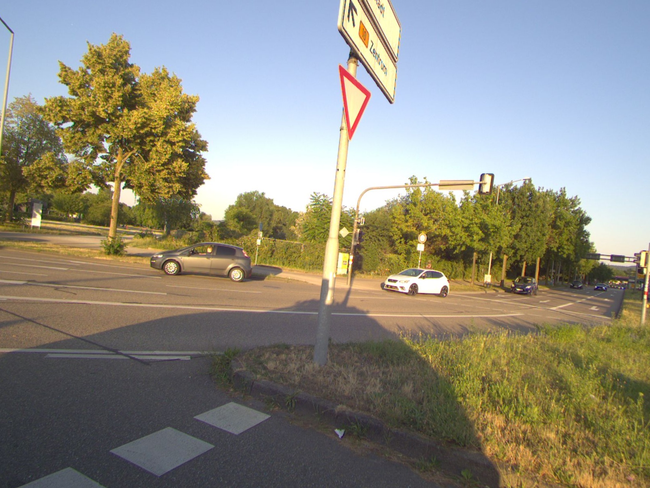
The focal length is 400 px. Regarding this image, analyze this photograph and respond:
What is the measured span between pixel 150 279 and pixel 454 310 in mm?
11027

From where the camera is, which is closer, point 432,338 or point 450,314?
point 432,338

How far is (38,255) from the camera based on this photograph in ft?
59.9

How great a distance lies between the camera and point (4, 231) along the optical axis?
27431mm

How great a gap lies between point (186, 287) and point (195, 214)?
4081 centimetres

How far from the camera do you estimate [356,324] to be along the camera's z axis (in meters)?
9.36

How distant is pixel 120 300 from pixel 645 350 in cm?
1164

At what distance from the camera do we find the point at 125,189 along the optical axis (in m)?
23.1

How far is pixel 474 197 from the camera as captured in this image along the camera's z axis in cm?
3341

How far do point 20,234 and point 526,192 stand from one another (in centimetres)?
4146

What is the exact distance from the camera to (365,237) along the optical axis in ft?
107

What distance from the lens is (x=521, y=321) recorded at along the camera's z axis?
13.9 metres

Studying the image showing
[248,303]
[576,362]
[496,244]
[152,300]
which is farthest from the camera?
[496,244]

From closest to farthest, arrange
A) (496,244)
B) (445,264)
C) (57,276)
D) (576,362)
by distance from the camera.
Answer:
(576,362) < (57,276) < (496,244) < (445,264)

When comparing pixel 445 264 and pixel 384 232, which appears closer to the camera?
pixel 384 232

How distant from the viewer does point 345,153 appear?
4835 millimetres

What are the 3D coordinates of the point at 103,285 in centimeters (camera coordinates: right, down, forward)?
(-590, 108, 1102)

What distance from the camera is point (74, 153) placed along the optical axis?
69.1ft

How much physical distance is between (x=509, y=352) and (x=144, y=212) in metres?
49.5

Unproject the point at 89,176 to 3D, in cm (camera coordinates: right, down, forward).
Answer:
(-1145, -313, 2023)

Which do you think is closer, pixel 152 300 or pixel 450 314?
pixel 152 300

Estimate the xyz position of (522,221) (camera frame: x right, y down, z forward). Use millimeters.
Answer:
(19613, -2155, 38896)

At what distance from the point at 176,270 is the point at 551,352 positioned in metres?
13.6
